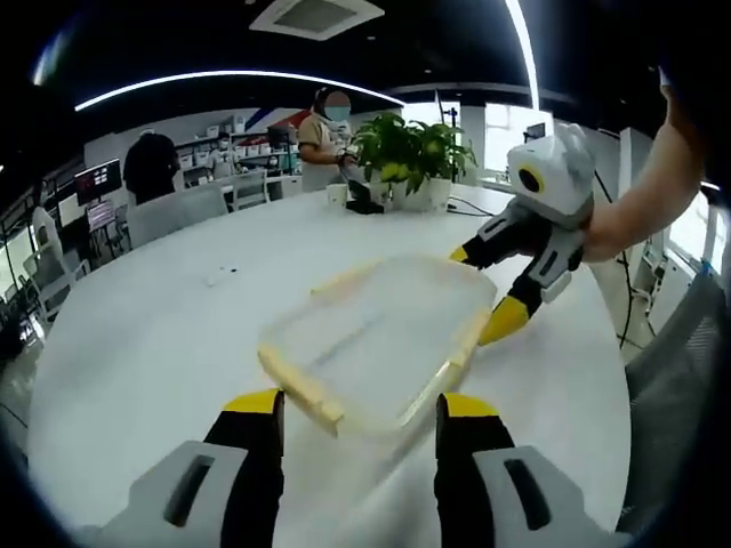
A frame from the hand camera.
Question: Camera-to-point at column 418, row 144 range, in feet? Just the number.
Answer: 1.9

Question: Say the depth of the point at column 173, row 188. Answer in feet. Just the number.
Answer: 5.4

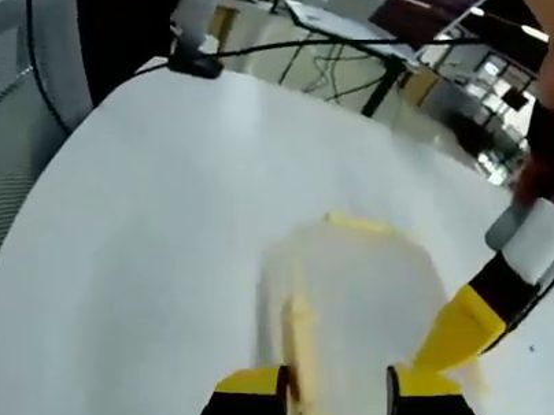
Question: Camera-to-point at column 375, row 317 range, in feet? Just the number.
Answer: 0.7

Question: Say the depth of the point at column 207, row 184. Answer in feet. Just the number.
Answer: 0.9

